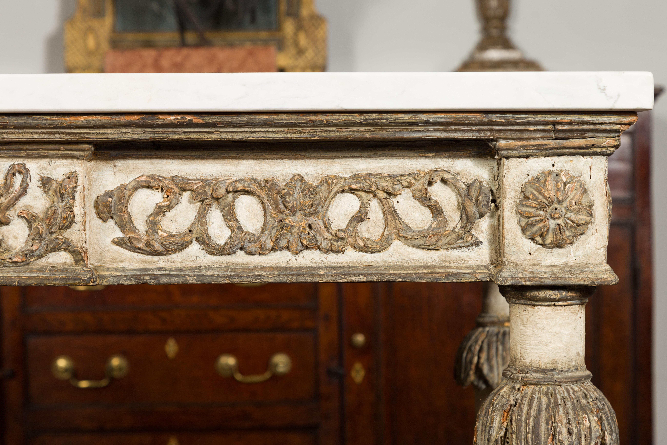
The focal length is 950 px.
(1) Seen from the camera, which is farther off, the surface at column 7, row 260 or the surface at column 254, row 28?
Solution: I think the surface at column 254, row 28.
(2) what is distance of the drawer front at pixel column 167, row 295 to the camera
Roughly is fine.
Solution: 1.3 m from the camera.
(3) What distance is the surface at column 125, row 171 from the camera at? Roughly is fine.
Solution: That's 0.8 m.
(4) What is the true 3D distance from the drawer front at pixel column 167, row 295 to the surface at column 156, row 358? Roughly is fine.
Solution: The distance is about 0.1 m.
